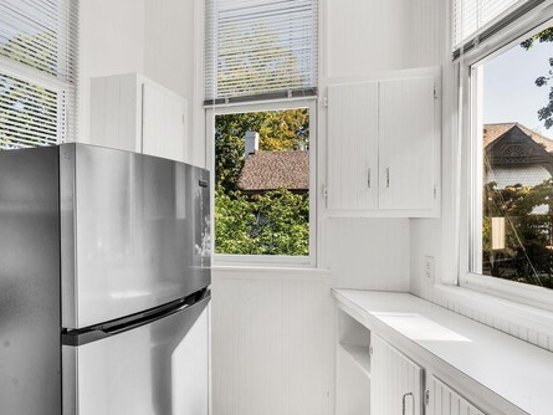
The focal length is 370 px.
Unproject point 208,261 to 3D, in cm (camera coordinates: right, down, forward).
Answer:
(-29, 24, 160)

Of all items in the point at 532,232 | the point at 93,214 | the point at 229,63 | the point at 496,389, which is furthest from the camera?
the point at 229,63

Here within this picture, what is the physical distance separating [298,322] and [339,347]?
10.8 inches

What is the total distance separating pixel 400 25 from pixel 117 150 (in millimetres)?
1741

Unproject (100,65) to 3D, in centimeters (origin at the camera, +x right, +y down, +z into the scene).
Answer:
(-98, -79, 217)

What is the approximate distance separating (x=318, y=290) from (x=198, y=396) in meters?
0.90

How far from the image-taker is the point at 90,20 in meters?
2.12

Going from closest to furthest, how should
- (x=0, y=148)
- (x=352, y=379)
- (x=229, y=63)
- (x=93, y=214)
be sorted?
(x=93, y=214) < (x=0, y=148) < (x=352, y=379) < (x=229, y=63)

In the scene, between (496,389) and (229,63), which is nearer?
(496,389)

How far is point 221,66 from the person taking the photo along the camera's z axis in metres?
2.40

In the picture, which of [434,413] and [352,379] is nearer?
[434,413]

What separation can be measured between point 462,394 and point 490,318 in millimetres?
528

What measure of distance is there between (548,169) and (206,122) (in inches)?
73.8

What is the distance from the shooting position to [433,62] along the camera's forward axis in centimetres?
192

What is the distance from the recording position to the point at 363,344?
2.03 m

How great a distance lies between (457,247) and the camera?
1.69 m

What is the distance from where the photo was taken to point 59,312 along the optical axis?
0.98 metres

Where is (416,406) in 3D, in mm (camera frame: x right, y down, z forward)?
(478, 677, 1186)

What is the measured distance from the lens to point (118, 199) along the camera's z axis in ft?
3.59

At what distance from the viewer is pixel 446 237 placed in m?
1.71

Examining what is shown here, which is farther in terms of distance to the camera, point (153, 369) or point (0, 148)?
point (0, 148)

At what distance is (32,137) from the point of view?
1.83 m

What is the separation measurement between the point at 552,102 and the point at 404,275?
3.67 ft
